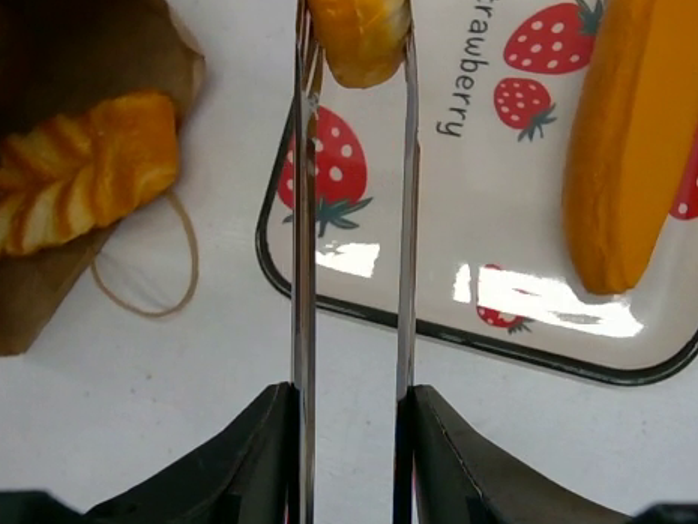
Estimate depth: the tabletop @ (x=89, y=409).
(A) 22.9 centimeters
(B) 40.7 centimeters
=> (B) 40.7 centimeters
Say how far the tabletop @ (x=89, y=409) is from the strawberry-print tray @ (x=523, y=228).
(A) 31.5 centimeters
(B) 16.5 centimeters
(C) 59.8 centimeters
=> (A) 31.5 centimeters
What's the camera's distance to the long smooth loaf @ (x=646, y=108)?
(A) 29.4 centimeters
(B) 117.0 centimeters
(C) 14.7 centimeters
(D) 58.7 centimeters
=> (A) 29.4 centimeters
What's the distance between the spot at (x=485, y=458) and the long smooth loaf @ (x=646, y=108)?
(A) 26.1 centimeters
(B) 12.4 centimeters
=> (A) 26.1 centimeters
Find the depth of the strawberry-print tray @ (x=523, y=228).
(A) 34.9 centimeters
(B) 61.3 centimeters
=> (A) 34.9 centimeters
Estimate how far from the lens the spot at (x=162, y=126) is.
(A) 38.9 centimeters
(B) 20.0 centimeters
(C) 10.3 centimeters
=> (A) 38.9 centimeters
